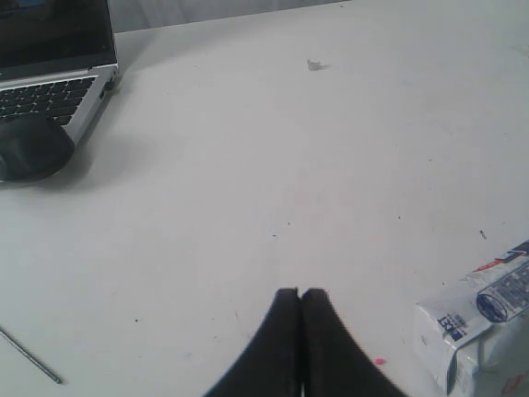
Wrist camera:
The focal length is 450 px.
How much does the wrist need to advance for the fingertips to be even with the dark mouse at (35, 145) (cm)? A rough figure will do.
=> 28
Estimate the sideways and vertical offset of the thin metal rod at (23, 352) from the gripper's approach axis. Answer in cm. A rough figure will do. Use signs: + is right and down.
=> -17, 11
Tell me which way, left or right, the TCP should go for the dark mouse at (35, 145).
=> left
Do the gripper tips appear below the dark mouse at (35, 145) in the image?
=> yes
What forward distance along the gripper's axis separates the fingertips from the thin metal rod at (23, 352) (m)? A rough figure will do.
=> 0.13
